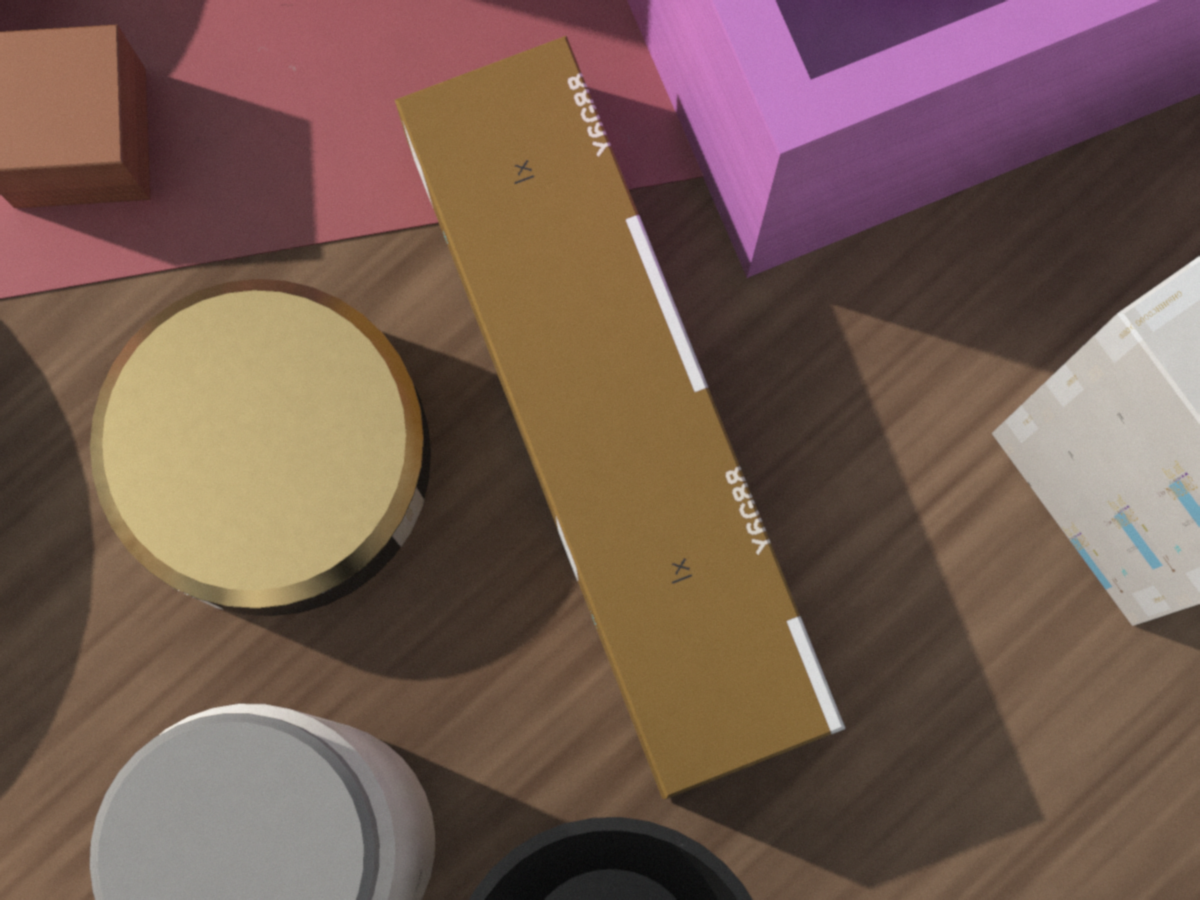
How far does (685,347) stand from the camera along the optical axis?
57.3 cm

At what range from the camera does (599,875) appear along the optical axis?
1.932 ft

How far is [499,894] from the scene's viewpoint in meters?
0.524

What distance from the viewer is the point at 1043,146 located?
608 mm

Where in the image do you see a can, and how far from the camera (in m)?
(261, 447), 0.575 m

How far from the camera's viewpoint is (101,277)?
0.616 meters

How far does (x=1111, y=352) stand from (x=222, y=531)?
227mm

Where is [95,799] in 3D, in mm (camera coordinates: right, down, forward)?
(-133, 92, 596)

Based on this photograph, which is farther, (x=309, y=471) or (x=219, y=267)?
(x=219, y=267)

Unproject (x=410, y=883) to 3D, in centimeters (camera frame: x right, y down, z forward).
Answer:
(-4.4, 10.1, 52.7)

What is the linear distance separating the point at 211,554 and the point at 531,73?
0.148 meters

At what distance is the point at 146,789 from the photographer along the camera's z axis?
0.460 metres

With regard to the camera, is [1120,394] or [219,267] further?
[219,267]

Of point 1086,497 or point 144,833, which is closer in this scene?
point 144,833

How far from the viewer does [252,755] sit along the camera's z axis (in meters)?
0.461

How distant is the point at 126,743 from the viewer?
0.598m

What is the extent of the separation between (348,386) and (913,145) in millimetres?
154

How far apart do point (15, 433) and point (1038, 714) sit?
283 millimetres
